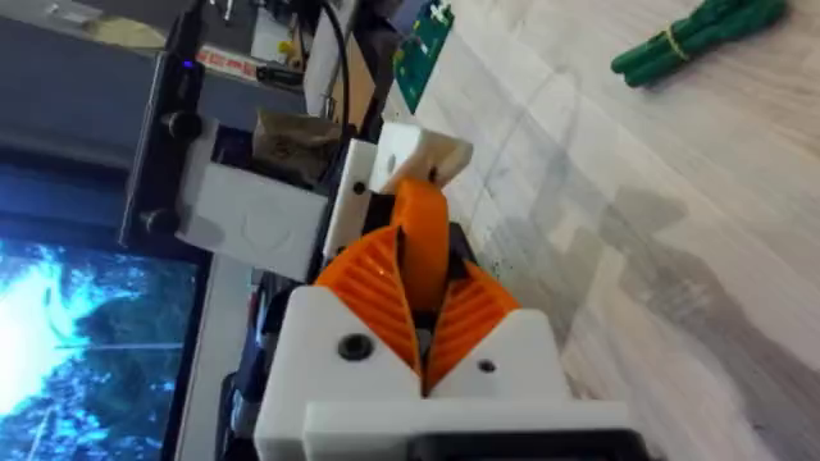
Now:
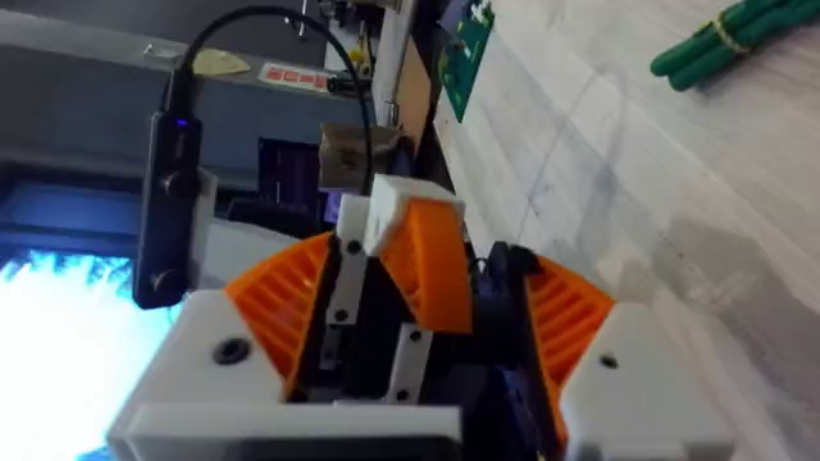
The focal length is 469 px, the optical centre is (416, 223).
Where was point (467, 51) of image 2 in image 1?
[423, 48]
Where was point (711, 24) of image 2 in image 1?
[664, 33]
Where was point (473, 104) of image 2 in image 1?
[428, 97]
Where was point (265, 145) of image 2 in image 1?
hidden
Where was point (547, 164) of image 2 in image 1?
[504, 151]
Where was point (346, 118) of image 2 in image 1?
[278, 108]
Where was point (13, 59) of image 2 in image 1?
out of view
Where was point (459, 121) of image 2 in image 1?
[411, 112]
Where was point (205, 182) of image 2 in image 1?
[206, 124]
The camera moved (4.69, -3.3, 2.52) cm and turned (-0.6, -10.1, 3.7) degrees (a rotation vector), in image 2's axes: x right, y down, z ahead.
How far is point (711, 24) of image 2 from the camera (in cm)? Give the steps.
Same point in image 1: (664, 33)
Lens distortion: small
Corrected for the turn = (664, 33) rotated by (0.6, 10.1, -3.7) degrees = (768, -16)
Parallax in x = 768 − 711 = 57 px
Pixels from centre = 768 − 416 = 352 px
Depth = (focal length × move right − pixels from centre × move ahead) ÷ parallax = (469 × 4.69 − 352 × 2.52) ÷ 57 = (2199.61 − 887.04) ÷ 57 = 1312.57 ÷ 57 = 23.0 cm
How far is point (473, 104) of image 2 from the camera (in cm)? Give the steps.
Same point in image 1: (428, 97)
Lens distortion: small
Corrected for the turn = (428, 97) rotated by (0.6, 10.1, -3.7) degrees = (503, 86)
Parallax in x = 503 − 473 = 30 px
Pixels from centre = 503 − 416 = 87 px
Depth = (focal length × move right − pixels from centre × move ahead) ÷ parallax = (469 × 4.69 − 87 × 2.52) ÷ 30 = (2199.61 − 219.24) ÷ 30 = 1980.37 ÷ 30 = 66.0 cm
